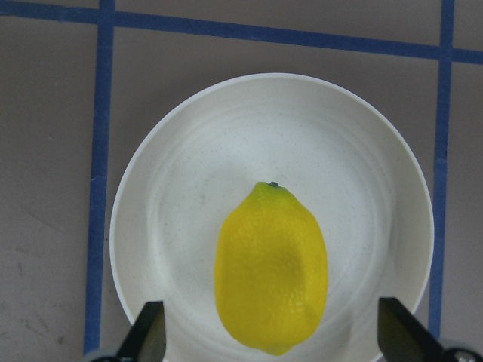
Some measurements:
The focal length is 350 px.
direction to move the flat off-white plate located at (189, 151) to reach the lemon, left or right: right
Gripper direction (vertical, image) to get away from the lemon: down.
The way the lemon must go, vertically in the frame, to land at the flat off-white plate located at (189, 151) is up.
